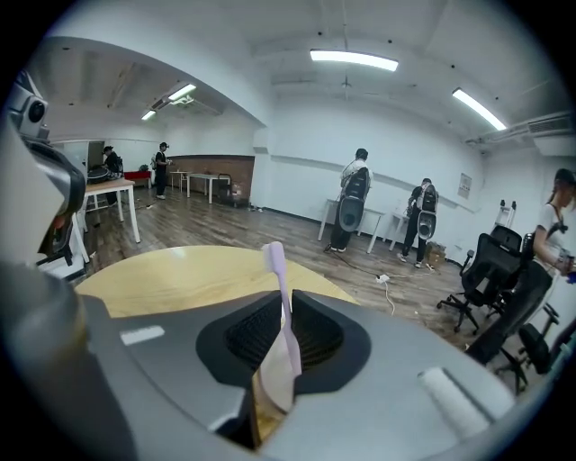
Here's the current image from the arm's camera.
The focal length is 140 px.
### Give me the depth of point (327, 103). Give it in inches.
93.0 in

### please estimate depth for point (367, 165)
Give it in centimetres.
252.8 cm

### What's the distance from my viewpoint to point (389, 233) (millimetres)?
2722 mm

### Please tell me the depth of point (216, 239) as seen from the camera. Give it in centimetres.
175.5 cm

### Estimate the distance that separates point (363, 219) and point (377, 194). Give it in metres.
0.628 m

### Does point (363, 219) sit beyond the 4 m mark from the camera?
No

